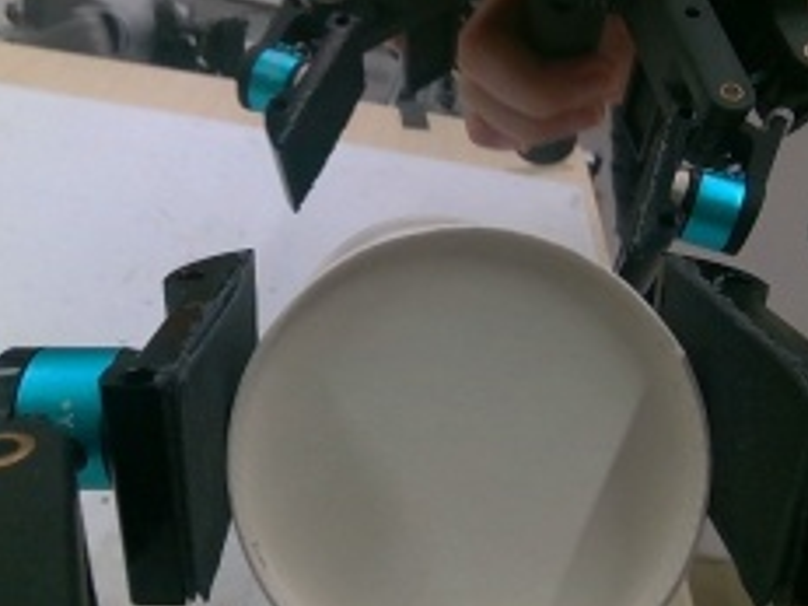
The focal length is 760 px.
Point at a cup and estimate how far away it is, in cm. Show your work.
Position in the image: (466, 432)
Opposite edges: (229, 465), (704, 465)
Size in the image = 704 - 229 = 475 px
Physical size ≈ 5.4 cm
Depth = focal length · physical size / size in the image = 760 · 5.4 / 475 = 8.6 cm
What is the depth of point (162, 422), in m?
0.076
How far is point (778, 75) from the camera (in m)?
0.167
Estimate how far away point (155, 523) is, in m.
0.080
